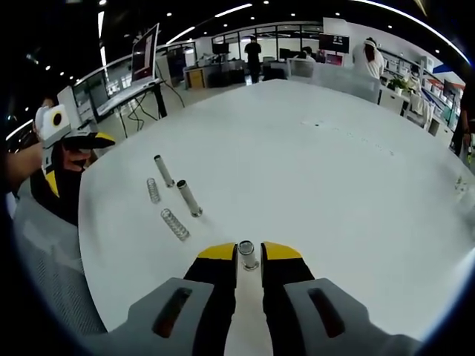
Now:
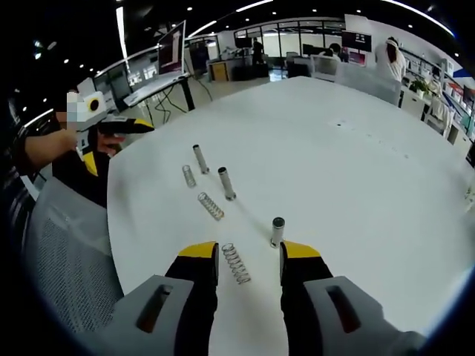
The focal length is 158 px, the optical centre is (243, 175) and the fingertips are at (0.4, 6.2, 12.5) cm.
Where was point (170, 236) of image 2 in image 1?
[135, 258]
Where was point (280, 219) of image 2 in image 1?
[248, 243]
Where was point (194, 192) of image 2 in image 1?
[158, 208]
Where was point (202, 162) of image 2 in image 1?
[166, 174]
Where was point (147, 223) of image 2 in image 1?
[113, 244]
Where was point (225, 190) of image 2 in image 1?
[189, 205]
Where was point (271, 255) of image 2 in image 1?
[245, 277]
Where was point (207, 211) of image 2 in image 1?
[171, 230]
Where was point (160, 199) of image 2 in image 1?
[125, 218]
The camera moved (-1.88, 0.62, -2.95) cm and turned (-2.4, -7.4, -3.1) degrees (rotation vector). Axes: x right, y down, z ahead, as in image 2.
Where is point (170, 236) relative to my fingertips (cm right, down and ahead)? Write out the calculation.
In image 1: (135, 258)
Lens distortion: too large to triangulate
Depth by eye ~ 20.1 cm
Right of the camera ~ -10.8 cm
Down from the camera ~ 8.9 cm
Offset = (right, down, depth) - fingertips = (-10.8, 8.9, 20.1) - (0.4, 6.2, 12.5) = (-11.2, 2.7, 7.6) cm
Would the fingertips close on that exact spot? no
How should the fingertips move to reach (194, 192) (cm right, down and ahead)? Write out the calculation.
In image 1: (158, 208)
Lens distortion: too large to triangulate
Depth by eye ~ 25.8 cm
Right of the camera ~ -8.5 cm
Down from the camera ~ 2.8 cm
Offset = (right, down, depth) - fingertips = (-8.5, 2.8, 25.8) - (0.4, 6.2, 12.5) = (-8.9, -3.4, 13.3) cm
Would the fingertips close on that exact spot? no
